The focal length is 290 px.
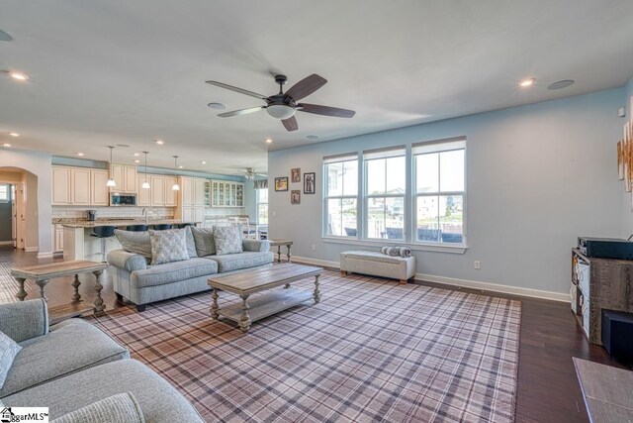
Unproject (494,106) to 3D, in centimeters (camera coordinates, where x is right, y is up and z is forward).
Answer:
(250, 147, 405)

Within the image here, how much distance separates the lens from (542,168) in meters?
3.92

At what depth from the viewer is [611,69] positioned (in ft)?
9.82

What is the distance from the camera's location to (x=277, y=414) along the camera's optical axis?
174 cm

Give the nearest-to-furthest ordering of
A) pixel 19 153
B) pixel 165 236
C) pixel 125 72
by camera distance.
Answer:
pixel 125 72 < pixel 165 236 < pixel 19 153

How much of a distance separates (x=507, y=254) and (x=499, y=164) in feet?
4.26

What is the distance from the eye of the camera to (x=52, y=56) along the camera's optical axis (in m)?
2.71

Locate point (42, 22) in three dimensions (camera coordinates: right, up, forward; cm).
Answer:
(-210, 145, 221)

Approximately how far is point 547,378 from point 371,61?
3002 millimetres

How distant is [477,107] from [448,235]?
6.49 ft

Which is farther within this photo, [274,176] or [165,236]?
[274,176]

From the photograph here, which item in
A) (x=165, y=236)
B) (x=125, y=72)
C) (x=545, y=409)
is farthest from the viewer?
(x=165, y=236)

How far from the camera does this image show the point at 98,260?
6383 millimetres

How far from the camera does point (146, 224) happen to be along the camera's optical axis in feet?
21.4

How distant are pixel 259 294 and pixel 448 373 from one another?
2.45 meters

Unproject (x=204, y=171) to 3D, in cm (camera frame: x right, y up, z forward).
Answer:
(-424, 149, 1089)

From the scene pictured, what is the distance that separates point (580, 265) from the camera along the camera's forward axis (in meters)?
3.03

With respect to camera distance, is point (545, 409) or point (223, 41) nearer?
point (545, 409)

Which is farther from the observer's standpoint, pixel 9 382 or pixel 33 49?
pixel 33 49

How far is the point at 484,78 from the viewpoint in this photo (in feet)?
10.4

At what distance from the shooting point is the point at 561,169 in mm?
3799

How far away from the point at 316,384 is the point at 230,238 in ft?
10.4

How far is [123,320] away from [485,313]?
4.11m
